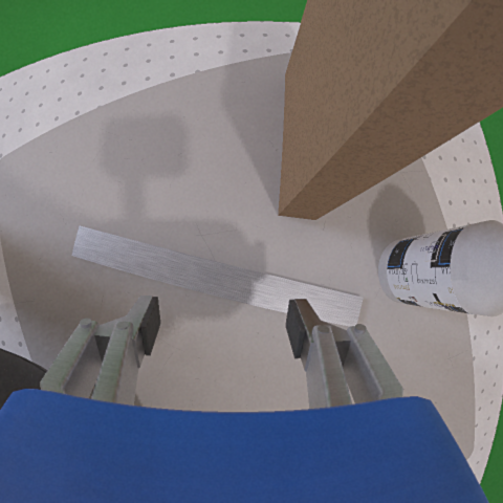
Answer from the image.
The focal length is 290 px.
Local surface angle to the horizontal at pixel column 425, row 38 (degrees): 90
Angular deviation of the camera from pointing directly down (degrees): 7
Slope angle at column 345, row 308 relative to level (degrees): 0
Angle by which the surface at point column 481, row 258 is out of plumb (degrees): 27
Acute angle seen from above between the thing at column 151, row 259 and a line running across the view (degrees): 14
